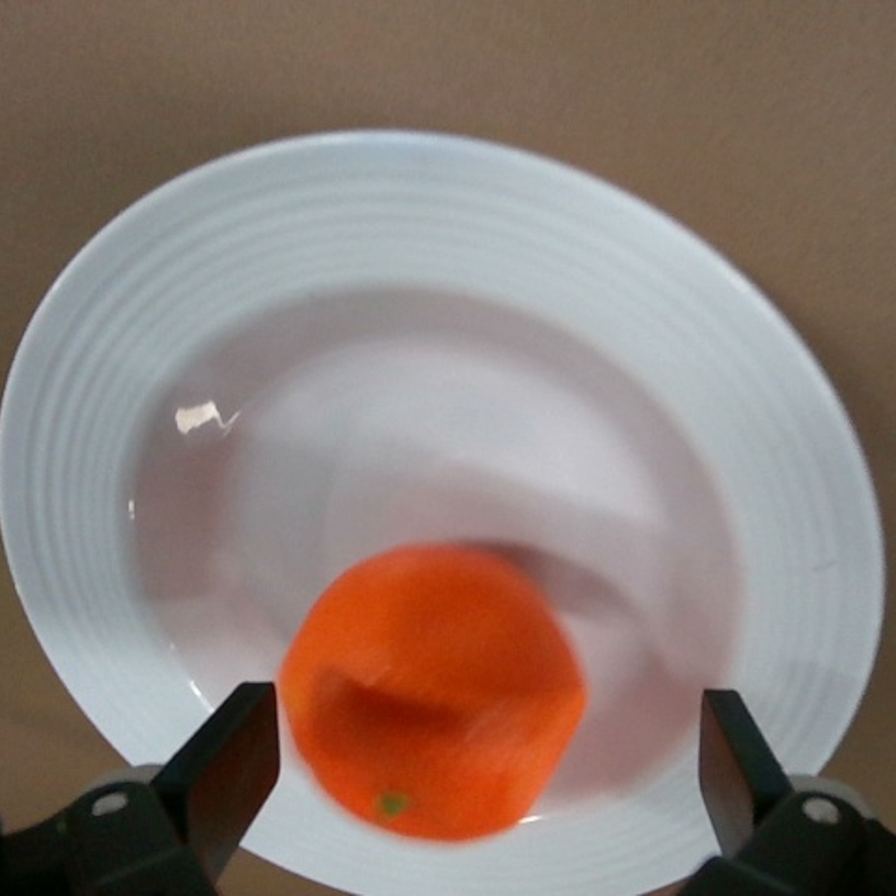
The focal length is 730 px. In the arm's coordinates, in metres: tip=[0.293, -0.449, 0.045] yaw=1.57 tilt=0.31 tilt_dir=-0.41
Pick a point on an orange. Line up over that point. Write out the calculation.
Orange: pixel (434, 689)
Going straight down, the gripper lands at: (490, 729)
Offset right in the image: about -0.009 m
Offset up in the image: about 0.018 m
Image right, in the arm's axes = (cos(yaw), sin(yaw)) = (cos(1.57), sin(1.57)) = (0.001, 1.000)
Image up, in the arm's axes = (-sin(yaw), cos(yaw)) = (-1.000, 0.001)
Move = offset right * image right + offset up * image up = -0.009 * (0.001, 1.000) + 0.018 * (-1.000, 0.001) = (-0.018, -0.009) m
New position = tip + move = (0.293, -0.449) + (-0.018, -0.009) = (0.275, -0.458) m
Length of the move = sqrt((-0.018)^2 + (-0.009)^2) = 0.02012 m
Lined up to begin with (within 0.02 m)? 0.02012 >= 0.02, so no
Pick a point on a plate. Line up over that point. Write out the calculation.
Plate: pixel (755, 450)
Going straight down, the gripper lands at: (490, 729)
Offset right in the image: about 0.056 m
Offset up in the image: about 0.061 m
Image right, in the arm's axes = (cos(yaw), sin(yaw)) = (cos(1.57), sin(1.57)) = (0.001, 1.000)
Image up, in the arm's axes = (-sin(yaw), cos(yaw)) = (-1.000, 0.001)
Move = offset right * image right + offset up * image up = 0.056 * (0.001, 1.000) + 0.061 * (-1.000, 0.001) = (-0.061, 0.056) m
New position = tip + move = (0.293, -0.449) + (-0.061, 0.056) = (0.232, -0.393) m
Length of the move = sqrt((-0.061)^2 + 0.056^2) = 0.083 m
Lined up to begin with (within 0.02 m)? 0.083 >= 0.02, so no
